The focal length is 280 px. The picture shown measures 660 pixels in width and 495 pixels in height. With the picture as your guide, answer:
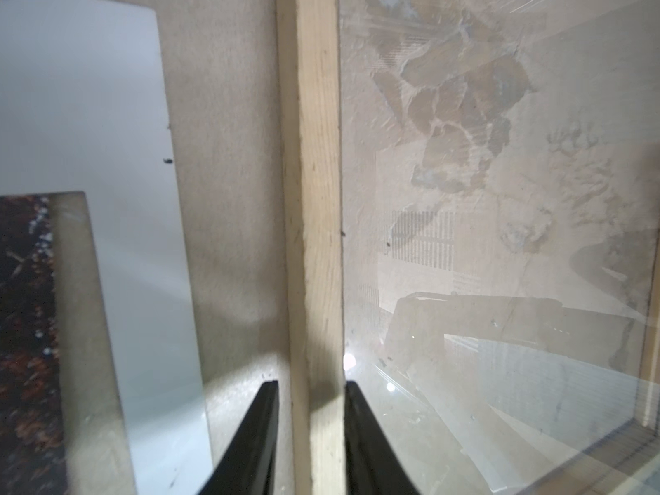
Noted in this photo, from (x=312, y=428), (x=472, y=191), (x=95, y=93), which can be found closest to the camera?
(x=95, y=93)

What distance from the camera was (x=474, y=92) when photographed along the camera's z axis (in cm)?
13.9

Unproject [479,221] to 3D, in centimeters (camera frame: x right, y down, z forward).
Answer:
(7.8, -1.3, 15.2)

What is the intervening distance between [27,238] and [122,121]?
0.04m

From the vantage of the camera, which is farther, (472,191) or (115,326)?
(472,191)

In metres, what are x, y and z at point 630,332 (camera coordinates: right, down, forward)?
(0.241, 0.063, 0.243)

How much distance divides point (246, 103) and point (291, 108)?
0.054 ft

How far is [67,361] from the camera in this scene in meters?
0.08

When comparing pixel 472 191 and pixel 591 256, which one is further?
pixel 591 256

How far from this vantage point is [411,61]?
0.12m

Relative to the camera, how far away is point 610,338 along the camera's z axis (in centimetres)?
23.1

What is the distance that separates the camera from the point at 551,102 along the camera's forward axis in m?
0.16

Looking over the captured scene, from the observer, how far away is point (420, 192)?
0.13 m

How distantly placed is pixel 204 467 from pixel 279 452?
0.093 ft

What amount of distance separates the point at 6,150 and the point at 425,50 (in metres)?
0.15

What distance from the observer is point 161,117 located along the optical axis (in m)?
0.08

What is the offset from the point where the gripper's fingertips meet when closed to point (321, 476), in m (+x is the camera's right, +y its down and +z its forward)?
(0.004, 0.026, 0.002)

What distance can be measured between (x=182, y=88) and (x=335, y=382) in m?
0.10

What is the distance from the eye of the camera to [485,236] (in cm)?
15.6

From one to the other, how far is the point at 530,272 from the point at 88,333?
0.712ft

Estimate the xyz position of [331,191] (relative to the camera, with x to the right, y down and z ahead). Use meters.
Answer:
(0.000, -0.018, 0.091)

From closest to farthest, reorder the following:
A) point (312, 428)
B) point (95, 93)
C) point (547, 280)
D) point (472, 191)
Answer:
point (95, 93)
point (312, 428)
point (472, 191)
point (547, 280)

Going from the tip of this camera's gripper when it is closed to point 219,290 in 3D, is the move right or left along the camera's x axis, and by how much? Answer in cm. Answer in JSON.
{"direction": "left", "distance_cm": 3.2}

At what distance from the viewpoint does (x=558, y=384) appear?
0.680 feet

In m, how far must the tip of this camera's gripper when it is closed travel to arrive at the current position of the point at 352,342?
0.04

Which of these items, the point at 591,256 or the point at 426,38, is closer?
the point at 426,38

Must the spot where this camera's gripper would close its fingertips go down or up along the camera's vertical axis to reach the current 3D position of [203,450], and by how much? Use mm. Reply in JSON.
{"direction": "down", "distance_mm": 21}
